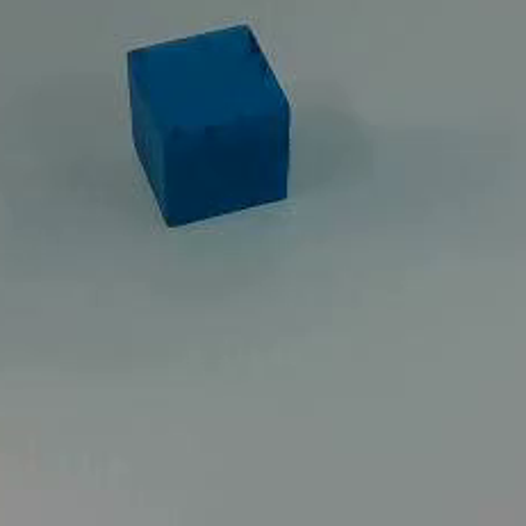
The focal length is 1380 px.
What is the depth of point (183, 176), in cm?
51.0
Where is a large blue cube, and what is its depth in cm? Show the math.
Location: (210, 105)
Opposite edges: (189, 36), (233, 211)
Size in the image = √((233 − 189)² + (211 − 36)²) = 180 px
Actual size ≈ 6.8 cm
Depth = focal length × actual size / size in the image = 1380 × 6.8 / 180 = 52.1 cm
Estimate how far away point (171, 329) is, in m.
0.50
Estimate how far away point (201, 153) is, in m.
0.50
